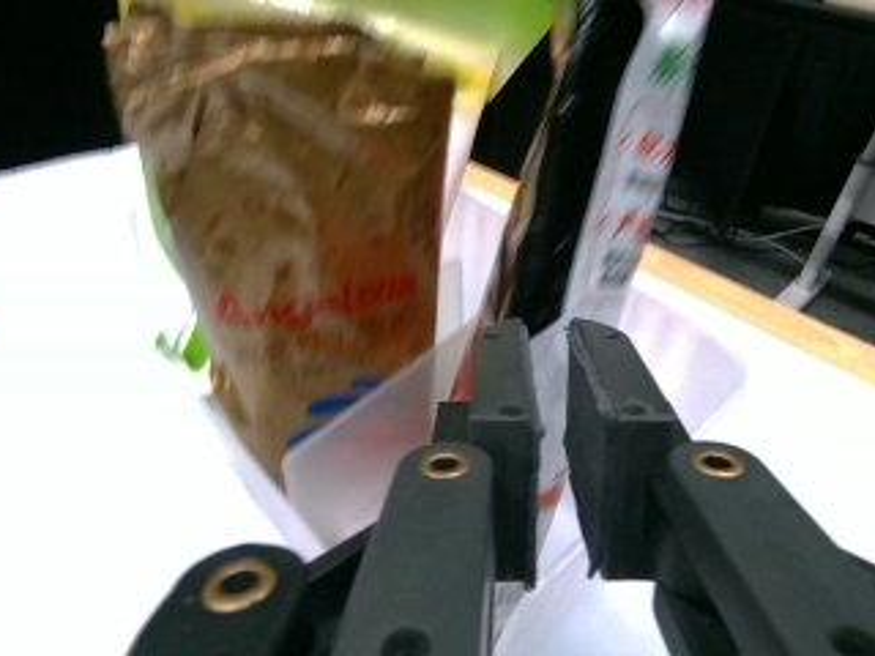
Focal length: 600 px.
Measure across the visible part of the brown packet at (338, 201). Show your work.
True size ≈ 8.1 cm
Edge pixels: (179, 257), (445, 164)
Apparent size = √((445 − 179)² + (257 − 164)²) = 282 px
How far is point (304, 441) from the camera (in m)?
0.197
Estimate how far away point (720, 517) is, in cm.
6.1
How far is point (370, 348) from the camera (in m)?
0.208
